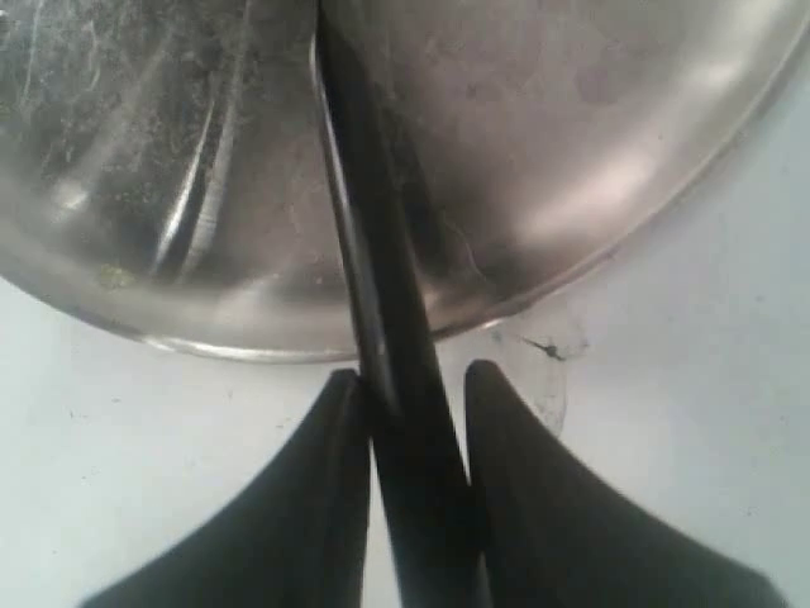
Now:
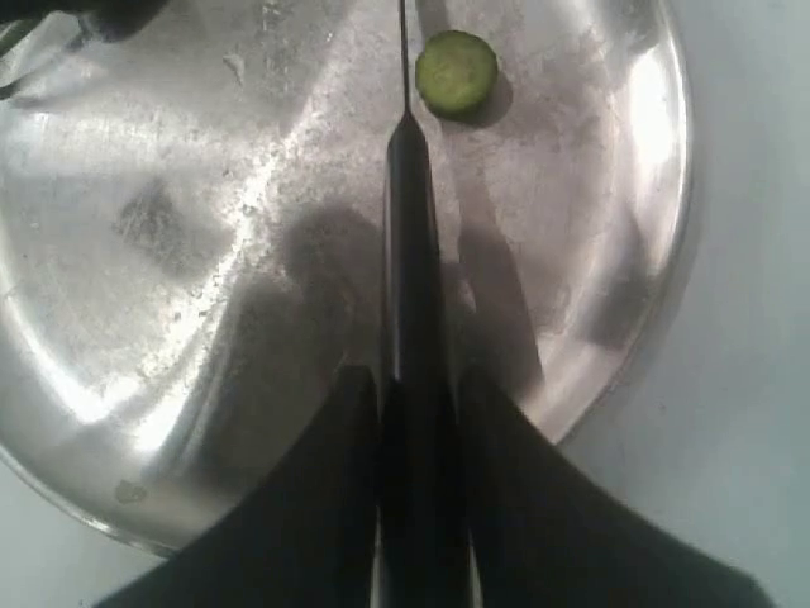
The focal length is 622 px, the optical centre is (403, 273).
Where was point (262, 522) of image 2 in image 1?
on the gripper
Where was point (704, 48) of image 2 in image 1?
out of view
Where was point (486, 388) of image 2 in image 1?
on the gripper
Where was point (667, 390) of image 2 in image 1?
[759, 164]
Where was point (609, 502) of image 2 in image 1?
on the gripper
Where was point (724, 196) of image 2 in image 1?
out of view
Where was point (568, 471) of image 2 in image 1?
on the gripper
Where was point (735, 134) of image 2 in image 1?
out of view
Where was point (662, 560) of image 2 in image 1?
on the gripper
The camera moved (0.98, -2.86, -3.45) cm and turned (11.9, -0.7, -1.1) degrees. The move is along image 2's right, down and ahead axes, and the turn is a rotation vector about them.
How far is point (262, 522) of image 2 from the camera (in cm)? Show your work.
Same point in image 1: it moves with the camera, so can't triangulate
Depth by eye ≈ 7.3 cm
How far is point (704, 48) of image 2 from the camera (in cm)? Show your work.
Same point in image 1: out of view, so can't triangulate
Depth by eye ≈ 21.1 cm
